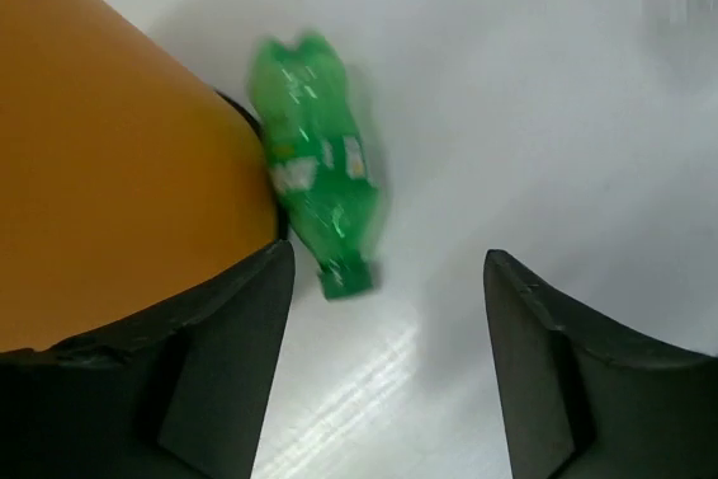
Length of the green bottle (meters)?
approx. 0.153m
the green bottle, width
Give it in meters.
approx. 0.054m
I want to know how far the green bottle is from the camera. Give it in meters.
approx. 0.292m
